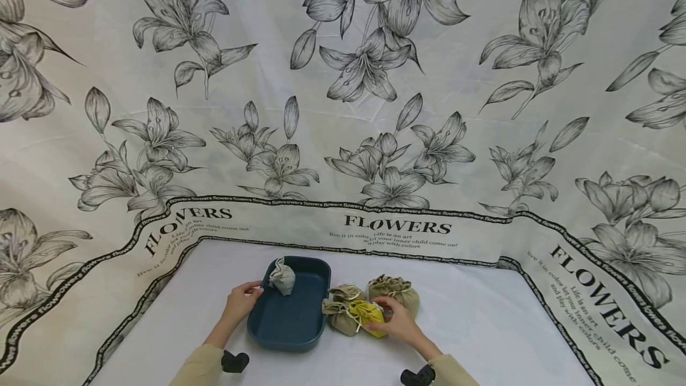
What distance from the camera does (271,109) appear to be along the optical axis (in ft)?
1.761

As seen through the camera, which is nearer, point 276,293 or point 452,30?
point 452,30

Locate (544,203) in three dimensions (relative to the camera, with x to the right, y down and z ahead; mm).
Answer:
(538, 30, 656)

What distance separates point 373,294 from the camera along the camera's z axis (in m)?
0.644

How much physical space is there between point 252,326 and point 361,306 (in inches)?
10.11

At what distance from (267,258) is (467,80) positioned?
2.298ft

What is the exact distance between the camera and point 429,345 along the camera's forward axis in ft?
1.607

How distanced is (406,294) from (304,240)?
1.084ft

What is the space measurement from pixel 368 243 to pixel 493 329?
376mm

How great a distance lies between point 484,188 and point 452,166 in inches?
3.91

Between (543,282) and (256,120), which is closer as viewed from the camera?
(256,120)

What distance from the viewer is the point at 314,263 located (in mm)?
699

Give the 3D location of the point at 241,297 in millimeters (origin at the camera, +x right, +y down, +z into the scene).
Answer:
(-193, 245, 549)

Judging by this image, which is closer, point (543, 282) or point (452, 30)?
point (452, 30)

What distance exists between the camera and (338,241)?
78.5 centimetres

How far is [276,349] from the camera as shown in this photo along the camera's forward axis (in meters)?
0.556

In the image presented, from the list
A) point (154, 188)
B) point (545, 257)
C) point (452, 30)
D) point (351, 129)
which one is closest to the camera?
point (452, 30)

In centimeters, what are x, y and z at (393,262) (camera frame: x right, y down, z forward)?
(18.6, 23.6, 79.3)

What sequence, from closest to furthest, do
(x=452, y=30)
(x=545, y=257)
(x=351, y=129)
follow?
(x=452, y=30) → (x=351, y=129) → (x=545, y=257)

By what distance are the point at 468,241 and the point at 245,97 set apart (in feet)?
2.311

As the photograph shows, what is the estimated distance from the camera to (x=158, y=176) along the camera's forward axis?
2.015 feet

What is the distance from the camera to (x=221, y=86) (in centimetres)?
51.3

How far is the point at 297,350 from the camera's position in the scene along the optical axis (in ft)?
1.831
